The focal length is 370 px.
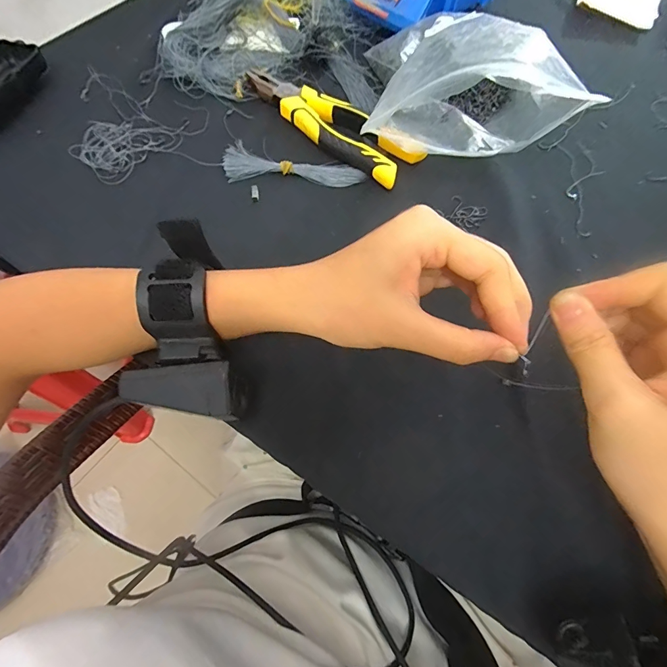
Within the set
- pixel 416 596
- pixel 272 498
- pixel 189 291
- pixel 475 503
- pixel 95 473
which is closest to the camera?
pixel 189 291

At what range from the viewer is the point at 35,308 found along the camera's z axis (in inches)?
8.06

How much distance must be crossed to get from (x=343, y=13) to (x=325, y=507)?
565mm

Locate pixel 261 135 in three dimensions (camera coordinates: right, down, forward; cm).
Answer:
(-6.7, -18.3, 34.2)

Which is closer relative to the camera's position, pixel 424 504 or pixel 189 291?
pixel 189 291

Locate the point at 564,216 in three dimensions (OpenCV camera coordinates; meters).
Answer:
(0.193, -0.097, 0.308)

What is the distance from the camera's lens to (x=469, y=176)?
321mm

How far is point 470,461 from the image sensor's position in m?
0.222

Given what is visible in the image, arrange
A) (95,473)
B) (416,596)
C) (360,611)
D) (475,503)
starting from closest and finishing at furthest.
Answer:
(475,503) < (360,611) < (416,596) < (95,473)

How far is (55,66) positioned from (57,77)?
23 millimetres

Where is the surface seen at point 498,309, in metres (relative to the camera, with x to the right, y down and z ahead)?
(0.076, -0.011, 0.170)

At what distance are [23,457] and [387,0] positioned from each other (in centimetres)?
54.2

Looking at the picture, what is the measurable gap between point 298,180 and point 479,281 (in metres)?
0.212

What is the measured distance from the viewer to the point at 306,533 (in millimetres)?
355

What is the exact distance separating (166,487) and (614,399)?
1032 mm

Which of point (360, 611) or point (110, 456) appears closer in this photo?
point (360, 611)

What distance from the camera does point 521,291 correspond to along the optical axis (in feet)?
0.576

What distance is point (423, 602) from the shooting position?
1.152ft

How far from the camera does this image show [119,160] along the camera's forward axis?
325 millimetres

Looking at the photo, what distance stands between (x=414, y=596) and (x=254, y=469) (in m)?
0.211

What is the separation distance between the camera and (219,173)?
1.046ft

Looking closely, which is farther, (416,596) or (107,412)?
(416,596)

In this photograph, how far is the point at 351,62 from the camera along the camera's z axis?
15.29 inches
